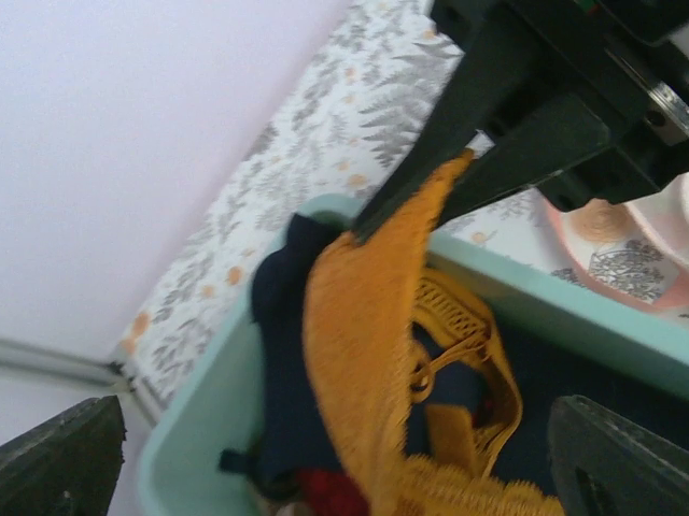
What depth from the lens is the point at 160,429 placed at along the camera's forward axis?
0.893ft

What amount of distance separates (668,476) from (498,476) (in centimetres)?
16.9

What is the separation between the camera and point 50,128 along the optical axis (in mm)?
411

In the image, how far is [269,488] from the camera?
273 millimetres

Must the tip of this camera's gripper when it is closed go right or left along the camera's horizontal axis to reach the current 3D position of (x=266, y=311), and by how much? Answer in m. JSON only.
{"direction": "left", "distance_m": 0.044}

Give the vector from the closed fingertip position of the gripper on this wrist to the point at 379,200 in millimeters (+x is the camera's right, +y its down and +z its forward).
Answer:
(13, -53, 56)

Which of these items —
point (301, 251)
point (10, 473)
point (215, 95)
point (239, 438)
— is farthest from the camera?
point (215, 95)

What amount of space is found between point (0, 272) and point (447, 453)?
1.459ft

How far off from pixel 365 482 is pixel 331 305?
0.187 ft

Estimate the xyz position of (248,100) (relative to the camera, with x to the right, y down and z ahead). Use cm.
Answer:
(-11.5, -18.8, 54.9)

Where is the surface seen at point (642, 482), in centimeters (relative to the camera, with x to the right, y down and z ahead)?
(4.3, 3.3, 6.9)

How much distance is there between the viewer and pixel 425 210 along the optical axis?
0.471 feet

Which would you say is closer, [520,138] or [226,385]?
[520,138]

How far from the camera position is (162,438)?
26.9 centimetres

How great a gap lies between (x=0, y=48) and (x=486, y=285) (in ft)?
1.355

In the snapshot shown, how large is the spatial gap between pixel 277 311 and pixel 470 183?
16.4 cm

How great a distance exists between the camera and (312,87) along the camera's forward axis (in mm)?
555

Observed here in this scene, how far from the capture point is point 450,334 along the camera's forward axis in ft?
0.824

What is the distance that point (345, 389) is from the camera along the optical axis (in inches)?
5.94

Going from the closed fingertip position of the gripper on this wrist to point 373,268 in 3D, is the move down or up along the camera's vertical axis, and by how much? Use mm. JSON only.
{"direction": "up", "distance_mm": 31}

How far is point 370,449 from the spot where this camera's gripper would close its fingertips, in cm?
5.5

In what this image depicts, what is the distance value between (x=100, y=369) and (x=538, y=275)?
0.523 m

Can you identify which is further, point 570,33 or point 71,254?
point 71,254

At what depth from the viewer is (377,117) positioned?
0.487 meters

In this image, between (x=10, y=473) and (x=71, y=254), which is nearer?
(x=10, y=473)

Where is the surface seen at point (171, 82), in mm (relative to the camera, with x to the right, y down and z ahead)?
(-179, -183, 474)

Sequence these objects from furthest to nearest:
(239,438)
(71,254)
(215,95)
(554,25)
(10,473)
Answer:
(215,95) > (71,254) > (239,438) > (554,25) > (10,473)
